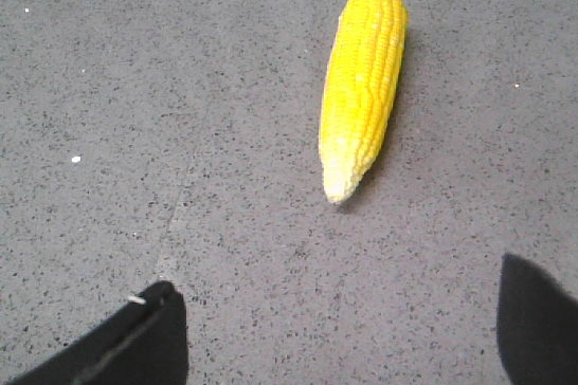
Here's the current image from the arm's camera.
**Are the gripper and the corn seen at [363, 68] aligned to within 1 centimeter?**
no

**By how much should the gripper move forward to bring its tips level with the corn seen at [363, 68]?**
246 millimeters

